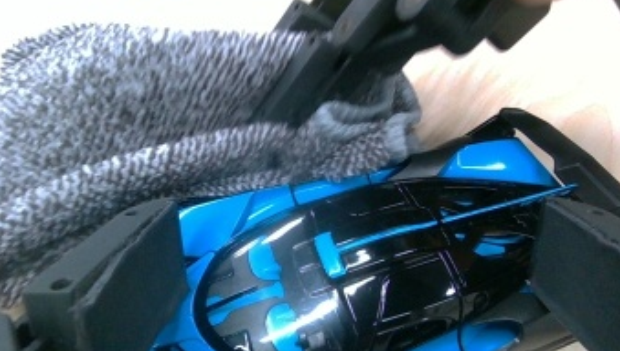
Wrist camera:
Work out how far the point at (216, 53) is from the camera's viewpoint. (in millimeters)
109 mm.
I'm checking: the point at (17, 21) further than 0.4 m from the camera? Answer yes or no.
No.
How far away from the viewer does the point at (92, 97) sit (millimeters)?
105 mm.
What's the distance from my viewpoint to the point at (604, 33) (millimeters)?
242 mm.
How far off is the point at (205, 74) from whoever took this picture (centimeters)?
10.9 cm.
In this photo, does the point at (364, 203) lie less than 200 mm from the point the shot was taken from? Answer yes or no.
Yes.
